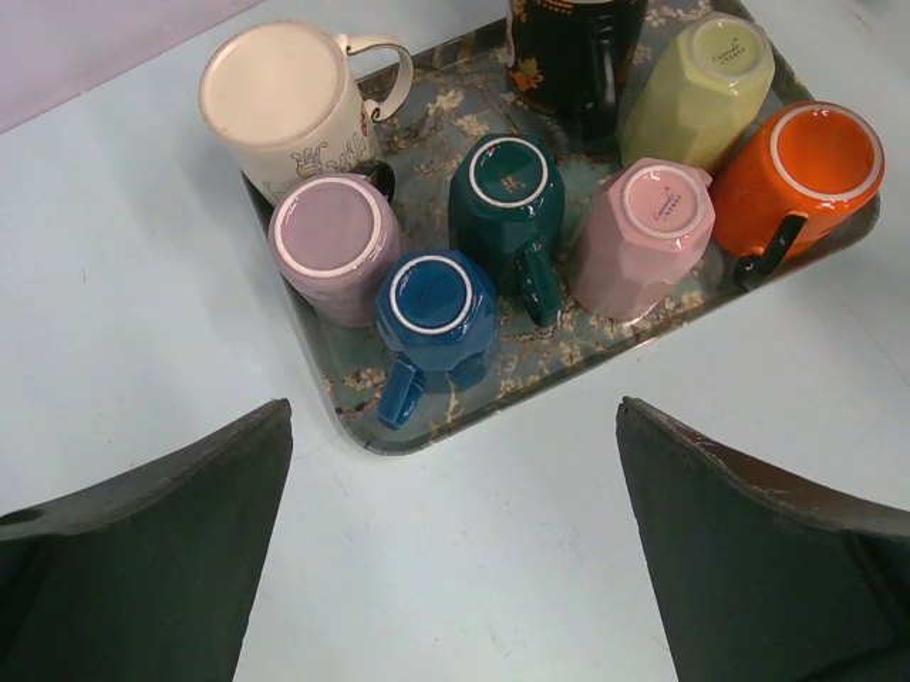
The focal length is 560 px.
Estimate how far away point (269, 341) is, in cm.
43.7
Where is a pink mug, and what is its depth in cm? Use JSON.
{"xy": [649, 220], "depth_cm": 32.3}
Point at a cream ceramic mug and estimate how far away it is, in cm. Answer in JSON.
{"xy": [282, 103], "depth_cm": 35.6}
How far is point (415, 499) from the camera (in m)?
0.401
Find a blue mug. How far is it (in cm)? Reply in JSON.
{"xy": [437, 318], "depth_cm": 31.3}
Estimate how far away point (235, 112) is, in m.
0.357
